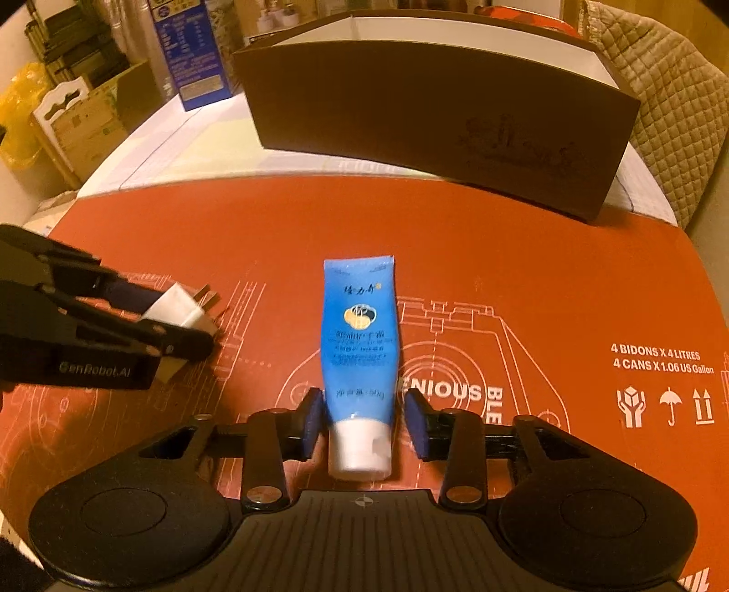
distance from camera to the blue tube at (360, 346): 15.5 centimeters
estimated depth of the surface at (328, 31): 32.4 centimeters
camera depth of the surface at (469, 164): 24.6 centimeters
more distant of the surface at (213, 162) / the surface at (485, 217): The surface at (213, 162)
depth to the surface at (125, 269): 25.1 centimeters
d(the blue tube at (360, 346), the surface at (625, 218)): 27.0 centimeters
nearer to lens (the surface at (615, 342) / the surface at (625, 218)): The surface at (615, 342)
